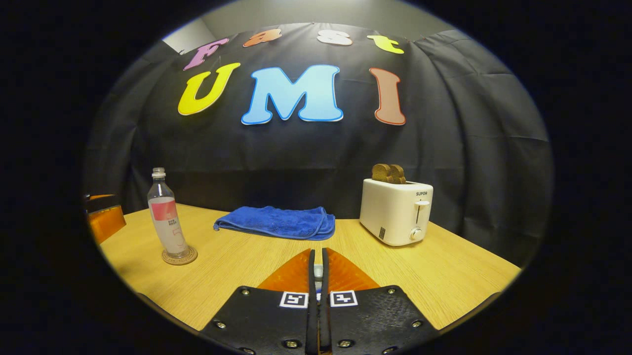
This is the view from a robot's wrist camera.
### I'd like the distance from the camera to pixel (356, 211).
~54.9 cm

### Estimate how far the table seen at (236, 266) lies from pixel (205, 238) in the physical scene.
~16.8 cm

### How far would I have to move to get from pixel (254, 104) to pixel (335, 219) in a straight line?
~56.0 cm

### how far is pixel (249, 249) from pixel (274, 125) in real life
~43.3 cm

